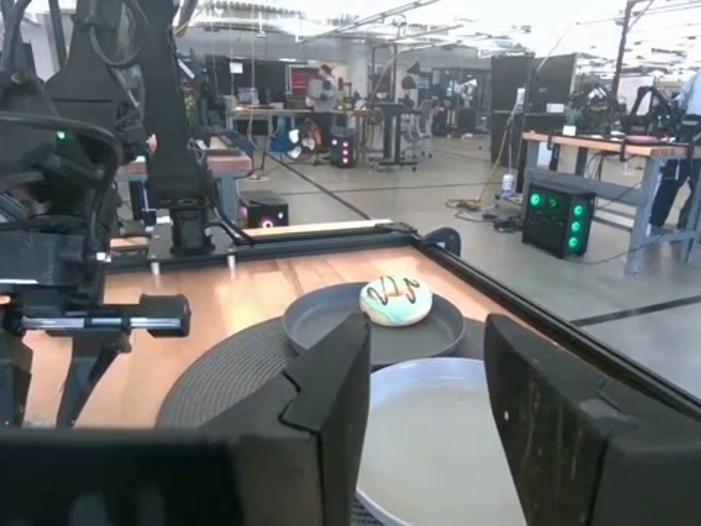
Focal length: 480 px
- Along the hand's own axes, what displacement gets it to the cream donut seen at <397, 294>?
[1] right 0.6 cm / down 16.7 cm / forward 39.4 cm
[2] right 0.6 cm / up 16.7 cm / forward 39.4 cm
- 1
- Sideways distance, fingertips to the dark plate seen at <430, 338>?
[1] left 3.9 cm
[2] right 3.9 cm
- 2
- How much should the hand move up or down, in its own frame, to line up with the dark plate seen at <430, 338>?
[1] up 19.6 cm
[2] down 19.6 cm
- 2
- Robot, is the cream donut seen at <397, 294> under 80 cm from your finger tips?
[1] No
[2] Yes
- 2
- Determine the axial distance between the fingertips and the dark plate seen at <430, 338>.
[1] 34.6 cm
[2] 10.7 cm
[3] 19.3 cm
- 1
